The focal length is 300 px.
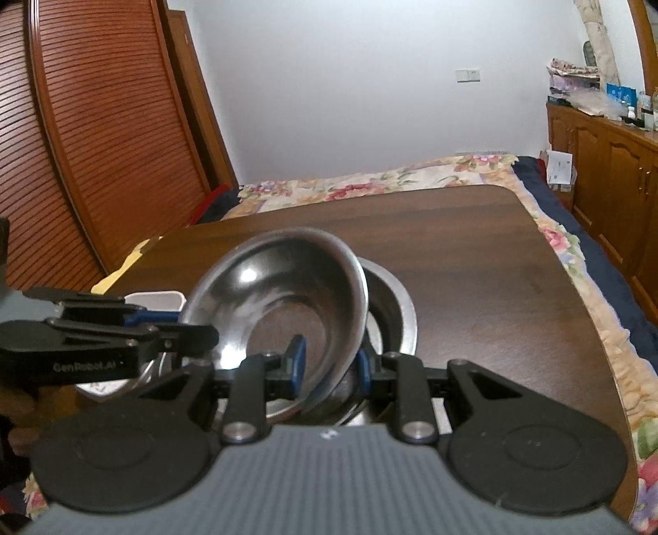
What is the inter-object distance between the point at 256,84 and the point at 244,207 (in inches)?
51.45

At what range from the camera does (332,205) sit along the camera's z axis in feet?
1.576

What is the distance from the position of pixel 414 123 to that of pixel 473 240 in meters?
1.957

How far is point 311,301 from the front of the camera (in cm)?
19.3

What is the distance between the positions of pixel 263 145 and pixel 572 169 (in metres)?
2.278

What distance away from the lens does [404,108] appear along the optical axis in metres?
1.881

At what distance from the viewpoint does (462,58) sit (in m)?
1.548

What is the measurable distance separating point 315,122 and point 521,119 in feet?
5.012

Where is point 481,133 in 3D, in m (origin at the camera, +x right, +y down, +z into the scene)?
(1.065, -0.977, 1.824)

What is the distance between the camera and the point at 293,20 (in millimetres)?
1629

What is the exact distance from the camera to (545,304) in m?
0.205

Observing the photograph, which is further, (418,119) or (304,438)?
(418,119)

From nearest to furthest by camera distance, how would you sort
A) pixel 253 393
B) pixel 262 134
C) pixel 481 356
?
pixel 253 393 < pixel 481 356 < pixel 262 134

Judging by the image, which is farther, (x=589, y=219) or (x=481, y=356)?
(x=589, y=219)

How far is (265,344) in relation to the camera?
0.629ft

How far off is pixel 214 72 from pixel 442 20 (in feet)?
5.890

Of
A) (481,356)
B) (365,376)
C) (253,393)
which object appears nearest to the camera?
(253,393)

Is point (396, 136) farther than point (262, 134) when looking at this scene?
No

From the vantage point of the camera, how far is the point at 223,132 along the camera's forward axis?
7.532ft

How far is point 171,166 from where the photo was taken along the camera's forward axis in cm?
118.6

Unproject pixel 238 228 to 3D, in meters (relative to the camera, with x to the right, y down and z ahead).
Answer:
(-0.160, -0.072, 0.504)

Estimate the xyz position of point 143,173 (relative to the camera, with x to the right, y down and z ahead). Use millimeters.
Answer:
(-771, -396, 1030)

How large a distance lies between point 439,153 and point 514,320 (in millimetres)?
2105
